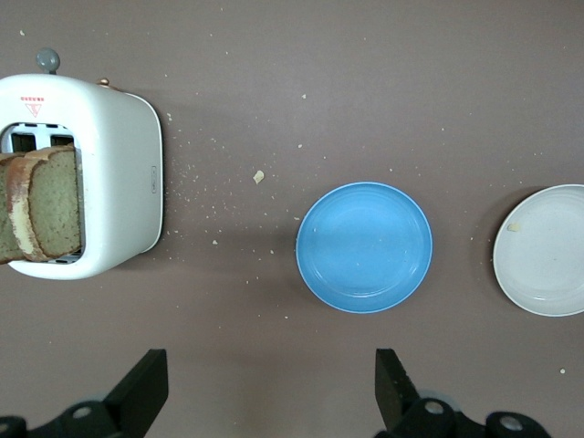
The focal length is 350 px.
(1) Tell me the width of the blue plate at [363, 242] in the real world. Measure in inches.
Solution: Around 7.8 in
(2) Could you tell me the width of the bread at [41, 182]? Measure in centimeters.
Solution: Around 6.6 cm
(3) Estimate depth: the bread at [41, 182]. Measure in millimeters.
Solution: Around 322 mm
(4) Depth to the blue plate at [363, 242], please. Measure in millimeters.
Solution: Around 533 mm
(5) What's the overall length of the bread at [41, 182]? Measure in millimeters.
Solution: Around 106 mm
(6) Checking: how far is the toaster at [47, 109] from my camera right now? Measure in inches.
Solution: Around 14.1 in
